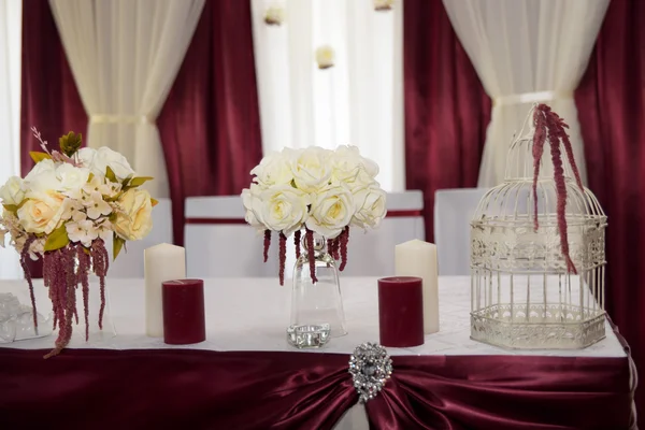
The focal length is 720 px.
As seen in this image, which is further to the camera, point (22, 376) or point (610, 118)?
point (610, 118)

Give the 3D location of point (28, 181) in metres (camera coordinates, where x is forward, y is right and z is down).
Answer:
(1.13, -0.46, -0.05)

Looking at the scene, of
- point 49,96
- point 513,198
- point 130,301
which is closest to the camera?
point 130,301

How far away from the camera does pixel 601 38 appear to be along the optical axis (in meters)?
2.81

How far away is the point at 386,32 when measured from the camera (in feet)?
9.91

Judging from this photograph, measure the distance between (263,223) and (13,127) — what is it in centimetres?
268

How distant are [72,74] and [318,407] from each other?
8.68ft

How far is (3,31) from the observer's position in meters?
3.33

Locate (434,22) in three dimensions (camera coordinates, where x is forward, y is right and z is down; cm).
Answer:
(296, 46, -79)

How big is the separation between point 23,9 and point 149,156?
2.96ft

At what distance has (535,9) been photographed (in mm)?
2824

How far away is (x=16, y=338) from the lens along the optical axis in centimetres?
124

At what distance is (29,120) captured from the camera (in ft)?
10.9

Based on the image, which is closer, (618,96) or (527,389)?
(527,389)

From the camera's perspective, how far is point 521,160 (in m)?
3.06

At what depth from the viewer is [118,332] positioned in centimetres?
130

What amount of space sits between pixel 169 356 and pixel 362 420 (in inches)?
12.5

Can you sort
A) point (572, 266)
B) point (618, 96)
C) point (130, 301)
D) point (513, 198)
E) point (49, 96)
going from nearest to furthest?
point (572, 266) → point (130, 301) → point (513, 198) → point (618, 96) → point (49, 96)

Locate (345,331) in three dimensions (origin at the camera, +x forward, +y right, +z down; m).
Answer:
(1.25, 0.04, 0.20)

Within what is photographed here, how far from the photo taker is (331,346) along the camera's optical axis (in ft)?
3.80

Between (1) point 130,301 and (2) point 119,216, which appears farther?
(1) point 130,301

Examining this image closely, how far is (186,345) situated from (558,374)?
1.93 ft

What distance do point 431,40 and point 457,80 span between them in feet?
0.64
